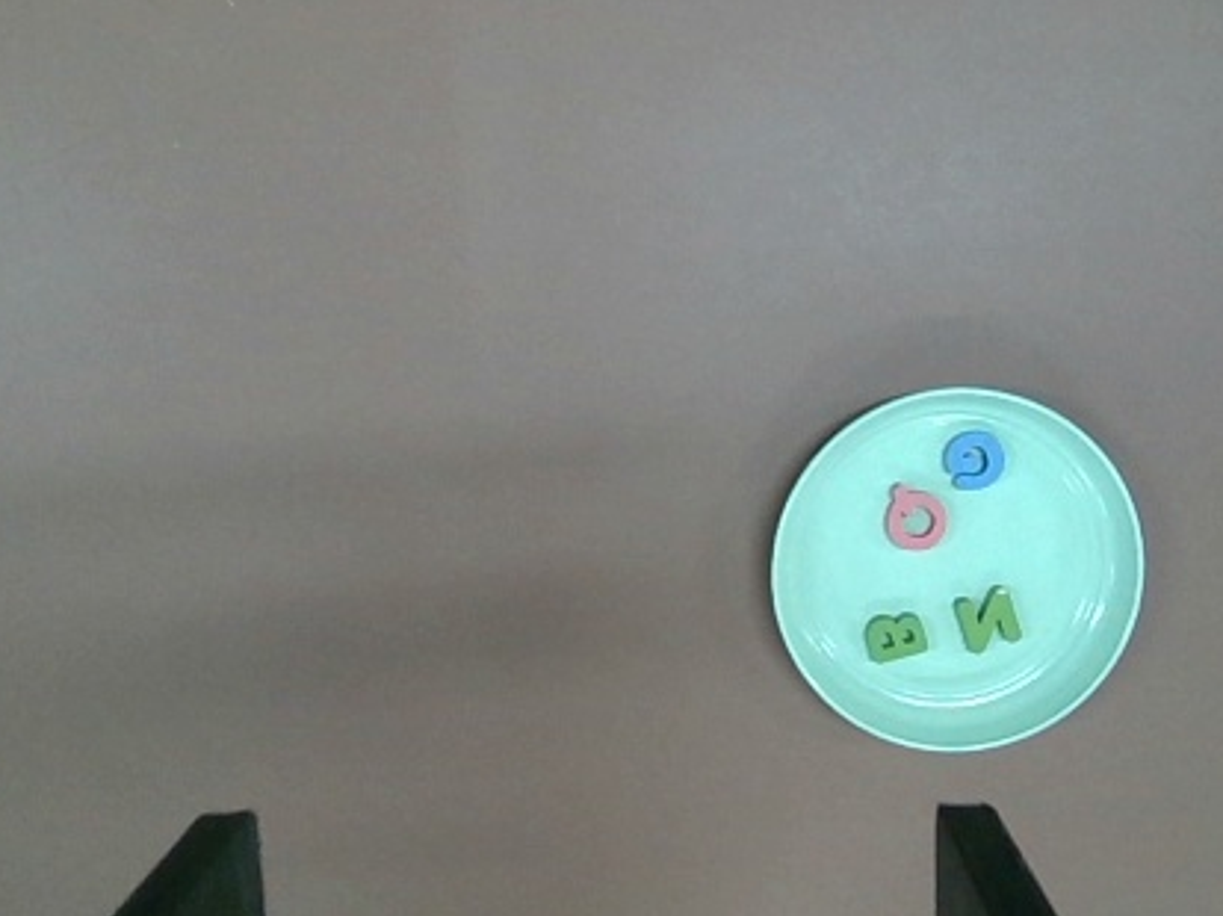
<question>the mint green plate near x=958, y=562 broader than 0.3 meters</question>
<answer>No.</answer>
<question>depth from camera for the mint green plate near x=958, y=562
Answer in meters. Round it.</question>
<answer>Roughly 0.62 meters.</answer>
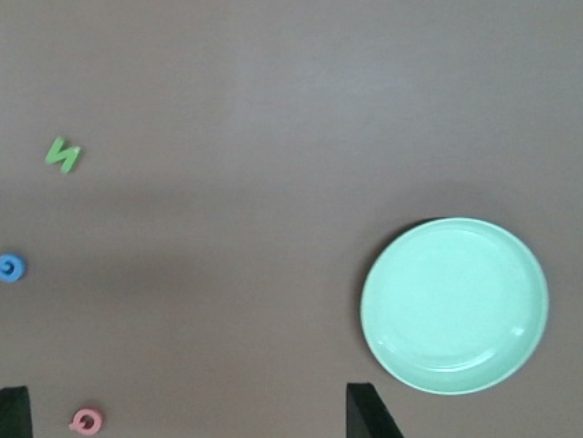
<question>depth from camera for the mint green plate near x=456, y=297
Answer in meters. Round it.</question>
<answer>Roughly 0.59 meters.</answer>
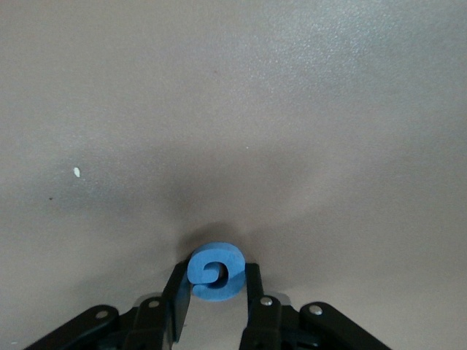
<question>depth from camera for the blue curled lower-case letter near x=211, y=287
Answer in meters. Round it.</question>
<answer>Roughly 0.15 meters.</answer>
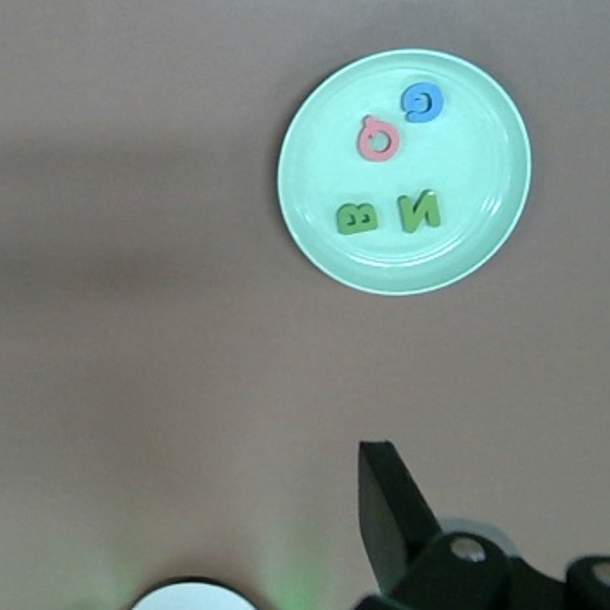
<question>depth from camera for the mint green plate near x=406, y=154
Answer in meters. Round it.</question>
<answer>Roughly 0.54 meters.</answer>
